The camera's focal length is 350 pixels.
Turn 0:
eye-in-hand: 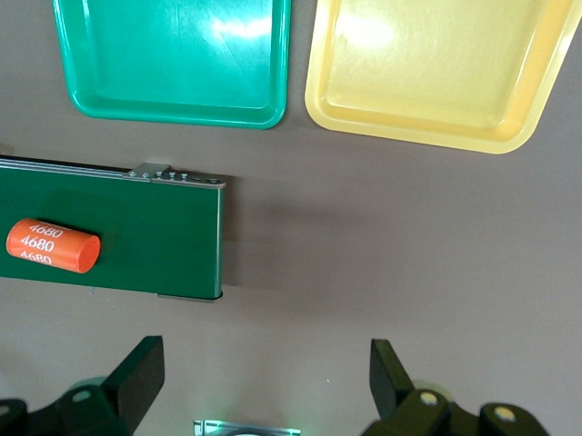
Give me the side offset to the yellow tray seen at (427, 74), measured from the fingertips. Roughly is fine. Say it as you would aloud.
right by one hundred sixty-eight millimetres
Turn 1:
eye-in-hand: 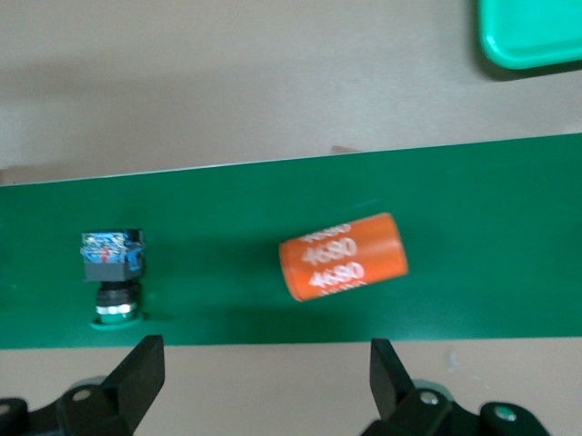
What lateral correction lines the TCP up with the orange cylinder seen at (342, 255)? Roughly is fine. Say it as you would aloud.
right by forty-one millimetres
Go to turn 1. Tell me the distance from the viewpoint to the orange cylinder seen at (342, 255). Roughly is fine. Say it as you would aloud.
two hundred eleven millimetres
